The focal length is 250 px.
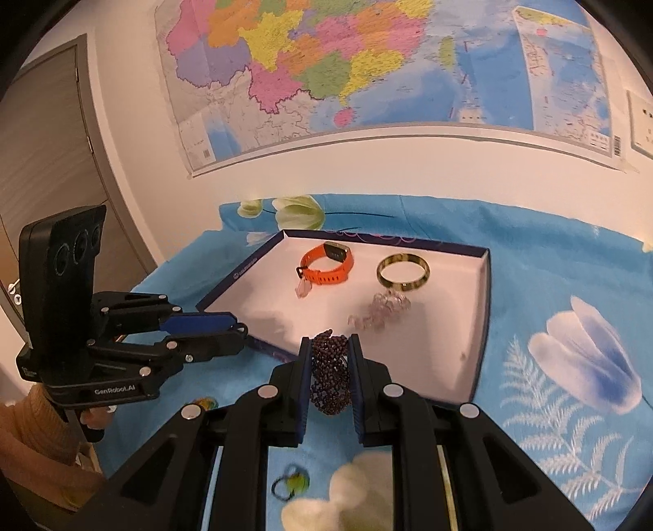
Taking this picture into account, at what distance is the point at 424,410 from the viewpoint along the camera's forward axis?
6.7cm

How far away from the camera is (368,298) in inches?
10.39

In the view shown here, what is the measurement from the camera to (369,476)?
0.423 ft

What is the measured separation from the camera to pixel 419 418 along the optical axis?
2.52 inches

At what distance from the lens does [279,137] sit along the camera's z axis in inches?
15.77

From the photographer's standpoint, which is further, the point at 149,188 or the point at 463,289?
the point at 149,188

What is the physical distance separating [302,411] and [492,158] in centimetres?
35.7

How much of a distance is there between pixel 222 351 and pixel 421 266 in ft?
0.768

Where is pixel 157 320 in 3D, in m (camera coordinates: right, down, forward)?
(-0.133, 0.029, 0.161)

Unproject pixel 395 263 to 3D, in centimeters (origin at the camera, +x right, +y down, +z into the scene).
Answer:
(8.3, -2.4, 30.0)

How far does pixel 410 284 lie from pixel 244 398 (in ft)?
0.717

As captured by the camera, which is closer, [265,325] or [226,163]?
[265,325]

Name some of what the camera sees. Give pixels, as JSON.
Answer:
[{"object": "beaded bracelet", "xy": [329, 374]}]

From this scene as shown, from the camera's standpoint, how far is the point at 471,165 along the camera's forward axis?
27.5 centimetres

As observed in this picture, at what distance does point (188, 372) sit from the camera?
9.21 inches

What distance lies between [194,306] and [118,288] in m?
1.131

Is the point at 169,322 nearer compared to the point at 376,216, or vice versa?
the point at 169,322

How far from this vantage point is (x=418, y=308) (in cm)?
23.6
